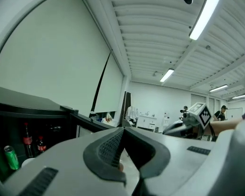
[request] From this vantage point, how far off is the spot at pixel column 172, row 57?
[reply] 183 cm
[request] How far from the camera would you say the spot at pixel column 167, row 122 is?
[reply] 352 cm
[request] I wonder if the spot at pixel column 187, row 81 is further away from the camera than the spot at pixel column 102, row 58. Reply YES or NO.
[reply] YES
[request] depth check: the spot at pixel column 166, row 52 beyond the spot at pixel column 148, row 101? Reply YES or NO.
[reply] NO
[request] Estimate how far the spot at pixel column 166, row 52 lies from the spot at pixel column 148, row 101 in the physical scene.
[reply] 270 cm
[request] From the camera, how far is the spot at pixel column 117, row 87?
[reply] 297 cm
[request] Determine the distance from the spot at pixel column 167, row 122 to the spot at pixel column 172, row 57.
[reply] 332 cm
